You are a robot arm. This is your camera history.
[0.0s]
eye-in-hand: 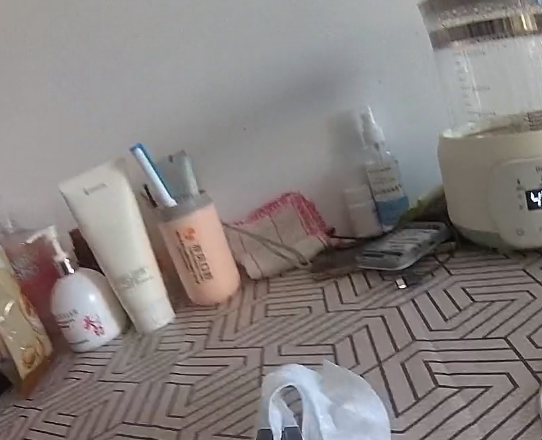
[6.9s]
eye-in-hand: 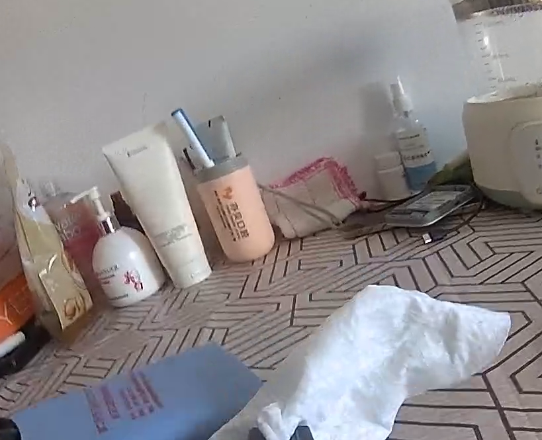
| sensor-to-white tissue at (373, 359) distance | 14.8 centimetres |
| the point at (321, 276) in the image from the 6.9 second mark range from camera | 43.8 centimetres |
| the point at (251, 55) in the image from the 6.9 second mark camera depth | 59.6 centimetres |
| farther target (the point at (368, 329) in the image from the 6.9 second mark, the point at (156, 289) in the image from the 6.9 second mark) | the point at (156, 289) in the image from the 6.9 second mark |
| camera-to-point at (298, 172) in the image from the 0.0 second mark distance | 58.8 centimetres |
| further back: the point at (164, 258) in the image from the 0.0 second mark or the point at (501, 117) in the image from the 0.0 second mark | the point at (164, 258) in the image from the 0.0 second mark |
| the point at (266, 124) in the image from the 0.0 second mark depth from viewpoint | 57.9 centimetres |
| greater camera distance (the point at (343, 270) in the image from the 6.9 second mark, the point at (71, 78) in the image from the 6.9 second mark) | the point at (71, 78) in the image from the 6.9 second mark |
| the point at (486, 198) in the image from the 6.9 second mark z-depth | 47.1 centimetres |
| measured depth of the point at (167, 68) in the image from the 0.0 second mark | 57.0 centimetres |
